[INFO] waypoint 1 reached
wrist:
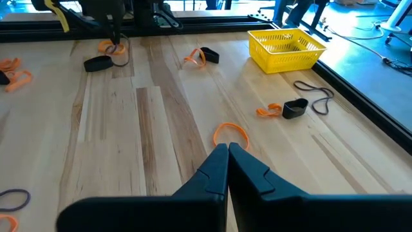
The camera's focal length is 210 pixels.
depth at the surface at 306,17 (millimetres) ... 3139
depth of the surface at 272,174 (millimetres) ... 71
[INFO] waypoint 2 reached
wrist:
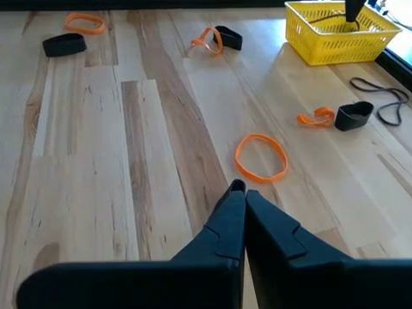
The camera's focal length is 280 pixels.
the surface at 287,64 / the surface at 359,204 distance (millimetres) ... 246
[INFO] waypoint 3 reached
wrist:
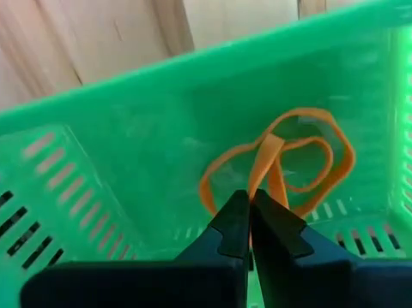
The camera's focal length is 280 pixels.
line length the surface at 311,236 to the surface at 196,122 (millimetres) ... 59
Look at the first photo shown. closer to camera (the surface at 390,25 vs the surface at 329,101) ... surface at 329,101
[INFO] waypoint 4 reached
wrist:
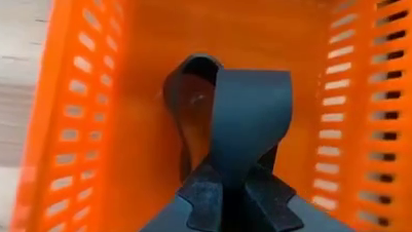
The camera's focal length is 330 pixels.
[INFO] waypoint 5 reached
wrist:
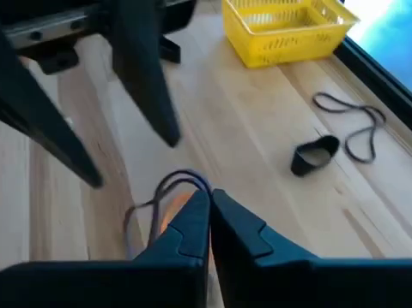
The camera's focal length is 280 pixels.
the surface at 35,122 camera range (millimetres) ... 101
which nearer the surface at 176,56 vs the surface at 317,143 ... surface at 317,143
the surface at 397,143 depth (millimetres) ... 319
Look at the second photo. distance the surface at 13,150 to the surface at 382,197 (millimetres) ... 364
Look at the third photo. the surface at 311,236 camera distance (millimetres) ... 66
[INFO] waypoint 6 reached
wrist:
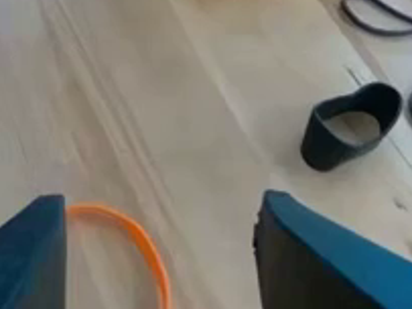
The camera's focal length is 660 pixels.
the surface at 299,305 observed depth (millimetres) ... 90
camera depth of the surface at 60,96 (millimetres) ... 287
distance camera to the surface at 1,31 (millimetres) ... 297
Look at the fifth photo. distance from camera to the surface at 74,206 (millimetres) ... 234
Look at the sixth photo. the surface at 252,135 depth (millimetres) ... 307
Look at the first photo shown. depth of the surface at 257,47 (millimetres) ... 464
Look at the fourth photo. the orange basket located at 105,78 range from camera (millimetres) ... 124
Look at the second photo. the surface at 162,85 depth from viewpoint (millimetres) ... 361
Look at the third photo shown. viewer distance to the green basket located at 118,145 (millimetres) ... 115
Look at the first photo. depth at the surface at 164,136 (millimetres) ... 317
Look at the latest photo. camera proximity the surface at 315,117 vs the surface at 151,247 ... surface at 151,247
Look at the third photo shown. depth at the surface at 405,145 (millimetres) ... 98
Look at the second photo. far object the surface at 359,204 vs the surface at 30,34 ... surface at 30,34
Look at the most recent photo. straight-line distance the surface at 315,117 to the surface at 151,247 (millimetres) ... 94
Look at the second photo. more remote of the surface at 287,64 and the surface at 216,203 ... surface at 287,64
